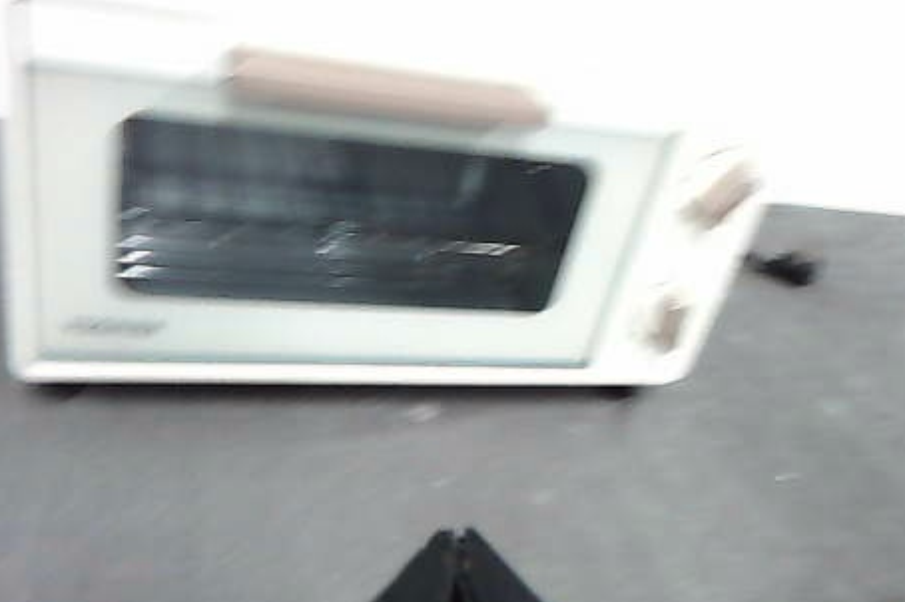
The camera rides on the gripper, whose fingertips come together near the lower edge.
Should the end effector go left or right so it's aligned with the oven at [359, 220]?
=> Left.
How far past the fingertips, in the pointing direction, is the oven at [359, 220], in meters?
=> Around 0.324 metres.
